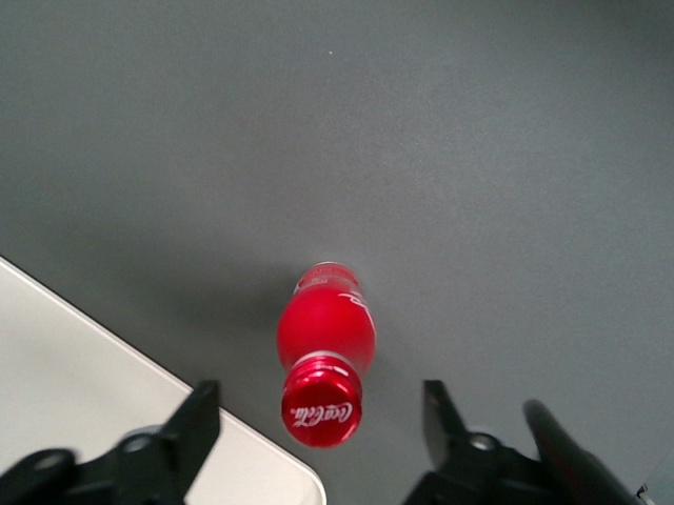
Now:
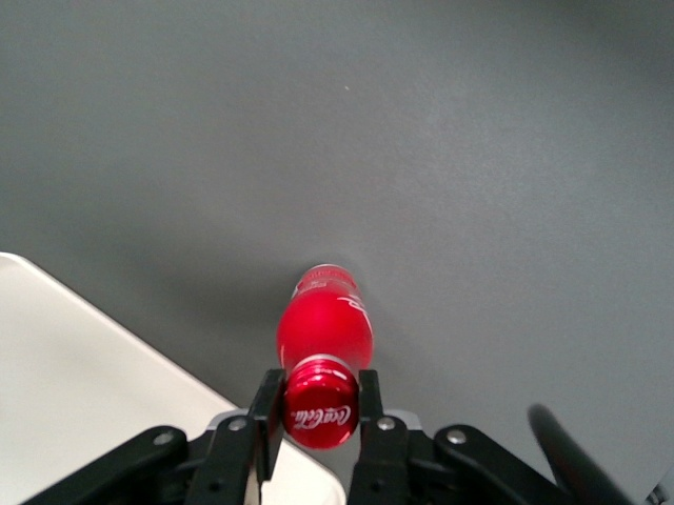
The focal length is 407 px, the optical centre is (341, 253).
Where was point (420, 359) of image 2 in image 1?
[408, 346]
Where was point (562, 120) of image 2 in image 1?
[559, 92]
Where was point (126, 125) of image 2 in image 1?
[87, 89]
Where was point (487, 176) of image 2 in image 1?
[479, 151]
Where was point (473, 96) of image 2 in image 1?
[465, 65]
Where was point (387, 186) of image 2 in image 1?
[373, 160]
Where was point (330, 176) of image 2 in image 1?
[312, 148]
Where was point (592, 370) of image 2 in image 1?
[586, 358]
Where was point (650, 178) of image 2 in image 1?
[648, 155]
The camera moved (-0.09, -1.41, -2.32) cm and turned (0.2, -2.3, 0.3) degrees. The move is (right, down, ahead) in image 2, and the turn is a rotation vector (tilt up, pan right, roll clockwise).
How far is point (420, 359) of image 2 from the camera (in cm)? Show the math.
In image 1: (408, 346)
Lens distortion: small
With the camera's turn undone = (408, 346) rotated by (-0.2, 2.3, -0.3) degrees = (425, 348)
Parallax in y = 348 - 359 = -11 px
Pixels from centre = 348 - 253 = 95 px
Depth = (focal length * move down - pixels from centre * move ahead) / parallax = (407 * (-1.41) - 95 * (-2.32)) / (-11) = (-573.87 - (-220.4)) / (-11) = -353.47 / (-11) = 32.1 cm
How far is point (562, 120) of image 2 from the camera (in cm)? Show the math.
In image 1: (559, 92)
Lens distortion: small
With the camera's turn undone = (559, 92) rotated by (-0.2, 2.3, -0.3) degrees = (579, 89)
Parallax in y = 89 - 120 = -31 px
Pixels from centre = 89 - 253 = -164 px
Depth = (focal length * move down - pixels from centre * move ahead) / parallax = (407 * (-1.41) - (-164) * (-2.32)) / (-31) = (-573.87 - 380.48) / (-31) = -954.35 / (-31) = 30.8 cm
